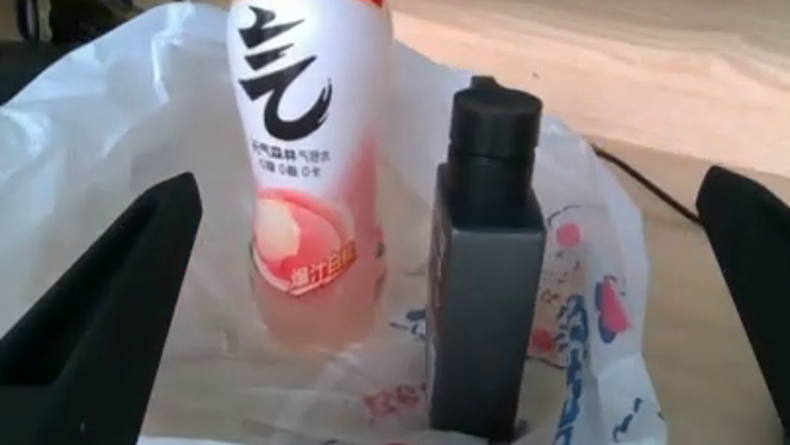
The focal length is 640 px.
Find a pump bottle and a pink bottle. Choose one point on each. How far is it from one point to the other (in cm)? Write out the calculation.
Pump bottle: at (483, 275), depth ~ 23.5 cm
Pink bottle: at (306, 140), depth ~ 26.0 cm
Difference in the image plane ~ 8.7 cm
Depth difference = 26.0 - 23.5 = 2.5 cm
Distance = sqrt(difference in the image plane**2 + depth difference**2) = sqrt(8.7**2 + 2.5**2) = 9.1 cm
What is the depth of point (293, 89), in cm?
24.9
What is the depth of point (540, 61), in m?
0.564
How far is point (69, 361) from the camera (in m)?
0.076
